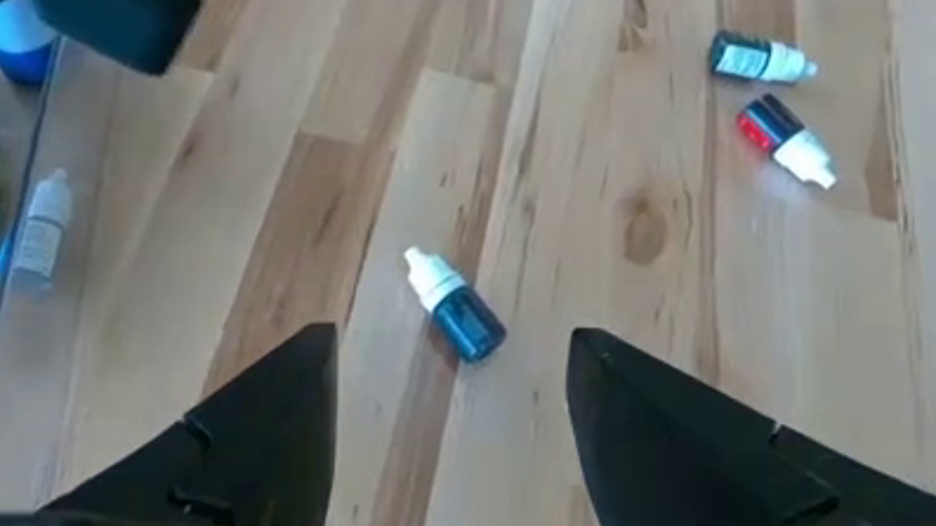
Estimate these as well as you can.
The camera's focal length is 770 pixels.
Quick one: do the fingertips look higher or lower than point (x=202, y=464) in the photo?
Higher.
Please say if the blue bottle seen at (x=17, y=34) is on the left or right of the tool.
Left.
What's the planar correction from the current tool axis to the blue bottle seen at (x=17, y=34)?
Left by 15.9 cm, up by 2.7 cm.
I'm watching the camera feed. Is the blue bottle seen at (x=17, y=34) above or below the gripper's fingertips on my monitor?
Above.
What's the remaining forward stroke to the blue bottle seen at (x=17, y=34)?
20.9 cm.
